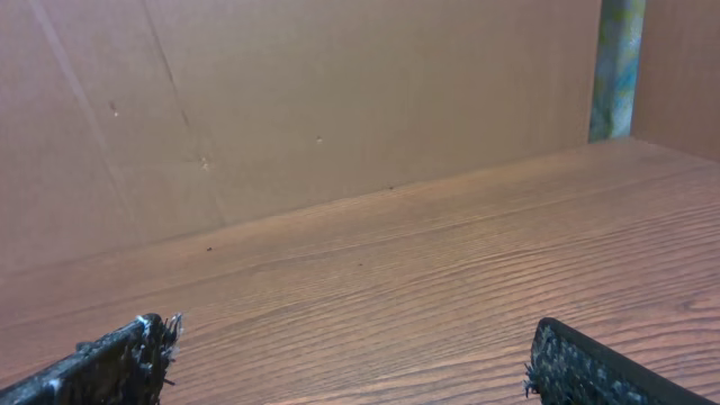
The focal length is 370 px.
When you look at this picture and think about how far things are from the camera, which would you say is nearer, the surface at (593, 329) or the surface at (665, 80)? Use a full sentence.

From the camera's viewpoint, the closer of the surface at (593, 329) and the surface at (665, 80) is the surface at (593, 329).

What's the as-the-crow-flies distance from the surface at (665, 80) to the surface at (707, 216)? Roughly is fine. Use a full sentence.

The real-world distance between the surface at (665, 80) and the surface at (707, 216) is approximately 28 centimetres.

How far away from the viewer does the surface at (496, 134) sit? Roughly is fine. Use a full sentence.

The camera is separated from the surface at (496, 134) by 64 centimetres.

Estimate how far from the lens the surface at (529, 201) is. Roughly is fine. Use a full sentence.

The z-distance from the camera to the surface at (529, 201) is 52 centimetres.

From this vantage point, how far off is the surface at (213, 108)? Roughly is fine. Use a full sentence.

The camera sees the surface at (213, 108) at a depth of 57 centimetres.

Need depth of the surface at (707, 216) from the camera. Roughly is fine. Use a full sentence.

Relative to the camera, the surface at (707, 216) sits at a depth of 41 centimetres.

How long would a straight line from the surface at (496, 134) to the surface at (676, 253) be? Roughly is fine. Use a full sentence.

The direct distance between the surface at (496, 134) and the surface at (676, 253) works out to 33 centimetres.

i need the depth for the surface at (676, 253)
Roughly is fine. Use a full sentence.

Looking through the camera, the surface at (676, 253) is about 36 centimetres away.

